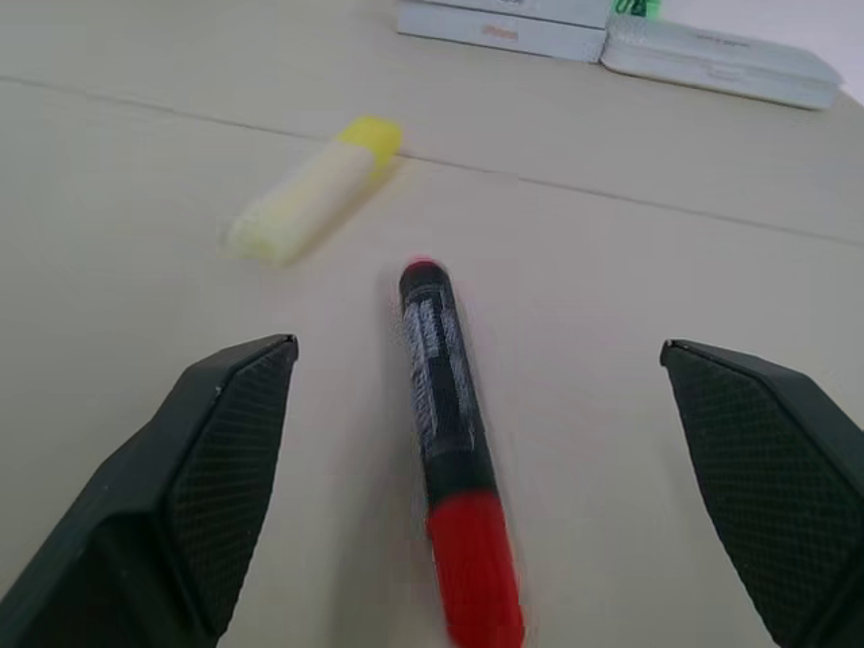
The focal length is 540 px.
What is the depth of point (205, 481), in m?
0.063
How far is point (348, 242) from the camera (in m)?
0.210
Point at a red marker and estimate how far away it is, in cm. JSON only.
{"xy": [450, 434], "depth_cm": 13.9}
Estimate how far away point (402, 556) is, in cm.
12.3
